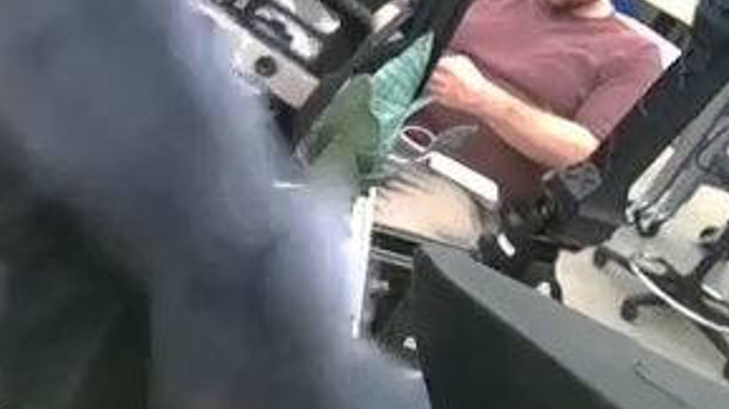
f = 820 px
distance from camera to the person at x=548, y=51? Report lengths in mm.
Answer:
About 1835 millimeters from the camera.
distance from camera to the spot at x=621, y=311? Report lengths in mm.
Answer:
About 3496 millimeters from the camera.
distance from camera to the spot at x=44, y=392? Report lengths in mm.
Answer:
About 65 millimeters from the camera.
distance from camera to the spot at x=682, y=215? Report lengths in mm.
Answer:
About 4450 millimeters from the camera.
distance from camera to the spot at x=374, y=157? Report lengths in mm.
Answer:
About 676 millimeters from the camera.
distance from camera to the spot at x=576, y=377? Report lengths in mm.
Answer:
About 74 millimeters from the camera.
